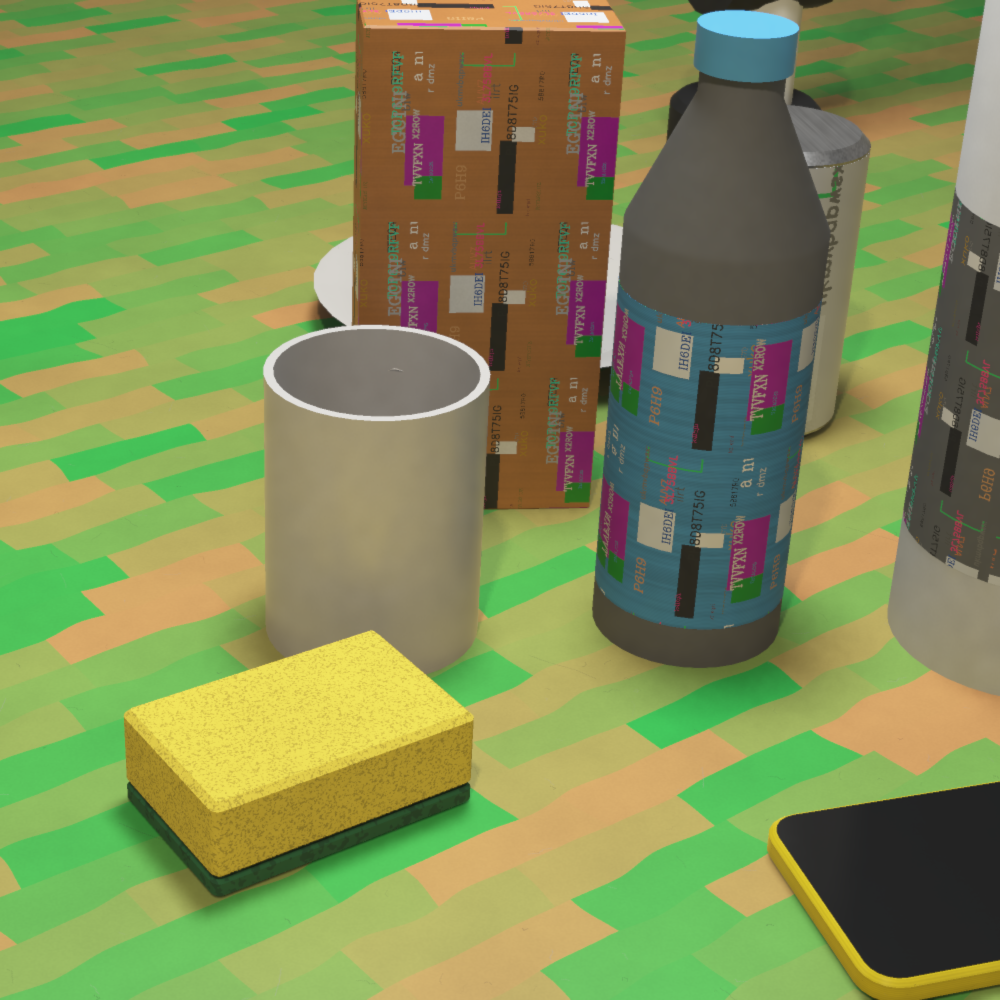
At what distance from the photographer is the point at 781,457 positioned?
647 mm

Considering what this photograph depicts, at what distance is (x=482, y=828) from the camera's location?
0.594m

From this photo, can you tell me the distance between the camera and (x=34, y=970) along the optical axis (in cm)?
53.3

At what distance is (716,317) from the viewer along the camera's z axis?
2.020ft

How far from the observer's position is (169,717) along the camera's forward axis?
0.581m

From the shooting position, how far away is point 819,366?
2.659ft

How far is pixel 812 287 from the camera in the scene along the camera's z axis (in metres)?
0.624

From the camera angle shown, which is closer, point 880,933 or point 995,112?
point 880,933

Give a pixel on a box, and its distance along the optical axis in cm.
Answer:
[495,211], 70.6 cm

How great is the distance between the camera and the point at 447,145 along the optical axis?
27.28 inches

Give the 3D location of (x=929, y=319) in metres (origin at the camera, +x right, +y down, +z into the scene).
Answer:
(0.198, -0.083, 0.944)

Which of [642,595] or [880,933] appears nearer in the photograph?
[880,933]

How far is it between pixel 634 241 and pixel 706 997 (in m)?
0.227

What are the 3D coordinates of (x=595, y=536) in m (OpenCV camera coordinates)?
(0.035, 0.013, 0.750)

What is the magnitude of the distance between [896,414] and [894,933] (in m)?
0.344

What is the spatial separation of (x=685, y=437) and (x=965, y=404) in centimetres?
8.8

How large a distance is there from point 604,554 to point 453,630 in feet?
0.188

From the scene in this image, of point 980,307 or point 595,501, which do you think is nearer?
point 980,307

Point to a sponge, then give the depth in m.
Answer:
(296, 760), 0.566 m
